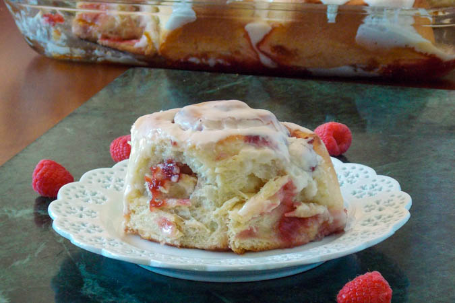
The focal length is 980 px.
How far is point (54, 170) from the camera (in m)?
0.569
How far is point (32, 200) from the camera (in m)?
0.564
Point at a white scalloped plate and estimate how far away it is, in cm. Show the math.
Pixel: (108, 239)
Endpoints: (54, 228), (404, 223)
Apparent size = sqrt((404 - 54)^2 + (228 - 223)^2) = 350 px
True size ≈ 17.2 cm
Depth = focal length * true size / apparent size = 980 * 17.2 / 350 = 48.2 cm
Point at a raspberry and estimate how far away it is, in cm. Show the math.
Pixel: (50, 178)
Endpoints: (32, 184), (69, 172)
Apparent size = sqrt((69 - 32)^2 + (184 - 172)^2) = 39 px
True size ≈ 2.2 cm
Depth = focal length * true size / apparent size = 980 * 2.2 / 39 = 55.3 cm
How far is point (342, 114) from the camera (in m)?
0.736
